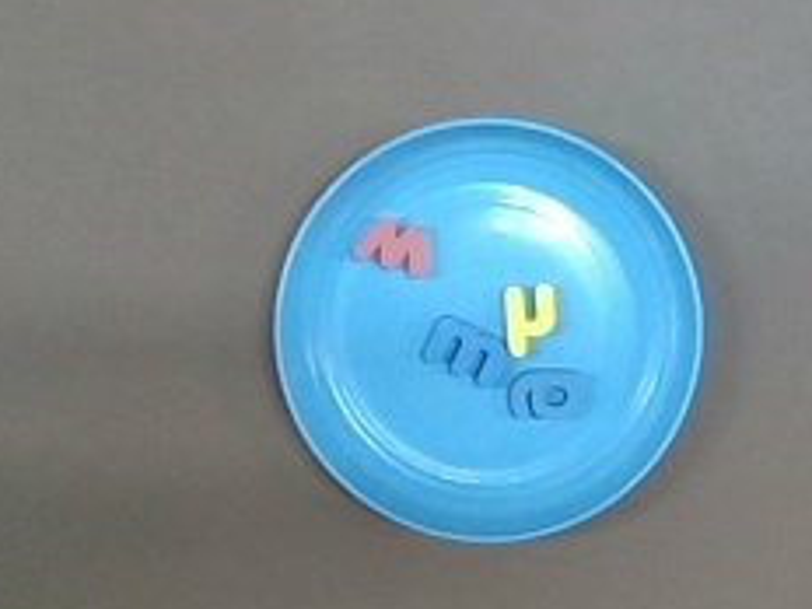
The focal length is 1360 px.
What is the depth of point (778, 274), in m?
0.655
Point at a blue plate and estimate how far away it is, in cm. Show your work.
Location: (351, 435)
Opposite edges: (274, 330), (705, 330)
Size in the image = 705 − 274 = 431 px
Real size ≈ 20.0 cm
Depth = focal length × real size ÷ size in the image = 1360 × 20.0 ÷ 431 = 63.1 cm
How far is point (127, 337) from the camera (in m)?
0.647
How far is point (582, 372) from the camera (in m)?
0.648
